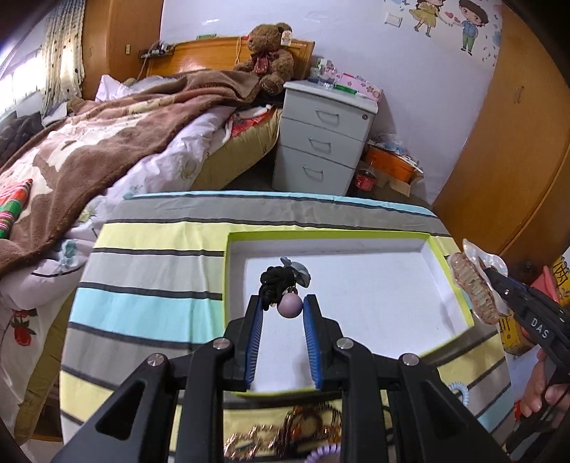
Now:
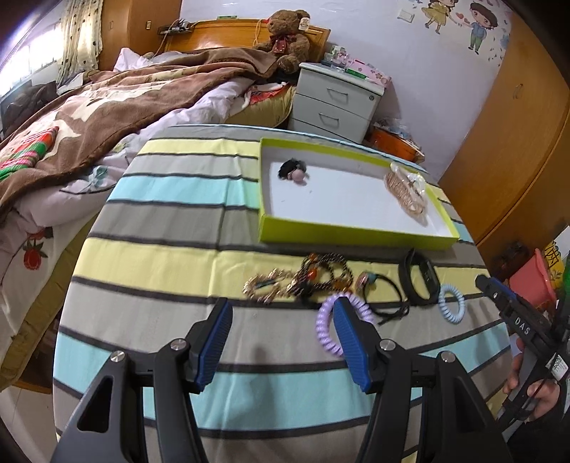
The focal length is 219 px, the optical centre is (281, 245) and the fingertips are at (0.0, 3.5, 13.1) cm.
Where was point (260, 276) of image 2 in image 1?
[240, 435]
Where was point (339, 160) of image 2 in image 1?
[334, 242]
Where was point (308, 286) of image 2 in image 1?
[292, 444]
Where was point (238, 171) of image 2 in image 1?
[204, 283]
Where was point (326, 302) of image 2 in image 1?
[313, 451]
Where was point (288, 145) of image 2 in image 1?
[267, 236]
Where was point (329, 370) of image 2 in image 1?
out of view
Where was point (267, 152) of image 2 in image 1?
[239, 246]
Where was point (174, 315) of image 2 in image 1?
out of view
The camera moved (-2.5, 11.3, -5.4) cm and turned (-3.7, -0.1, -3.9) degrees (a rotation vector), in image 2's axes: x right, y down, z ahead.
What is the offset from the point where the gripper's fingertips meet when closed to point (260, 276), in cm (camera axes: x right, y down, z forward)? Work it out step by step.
In image 1: (240, 435)
Lens distortion: too large to triangulate
Depth ~ 18.6 cm
Right of the camera = (x - centre x) * depth / focal length = (260 - 281) * 18.6 / 219 = -1.8 cm
Down from the camera = (y - centre y) * depth / focal length = (276 - 245) * 18.6 / 219 = 2.6 cm
Offset = (right, down, depth) - fingertips = (-1.8, 2.6, 18.6) - (0.0, 3.5, 13.1) = (-1.8, -0.9, 5.5) cm
Would the fingertips close on that exact spot? no
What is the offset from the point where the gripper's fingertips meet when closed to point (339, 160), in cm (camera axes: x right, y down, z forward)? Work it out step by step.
In image 1: (334, 242)
Lens distortion: too large to triangulate
Depth ~ 30.3 cm
Right of the camera ~ 8.6 cm
Down from the camera ~ -12.7 cm
Offset = (right, down, depth) - fingertips = (8.6, -12.7, 30.3) - (0.0, 3.5, 13.1) = (8.6, -16.2, 17.2) cm
Would the fingertips close on that exact spot? no
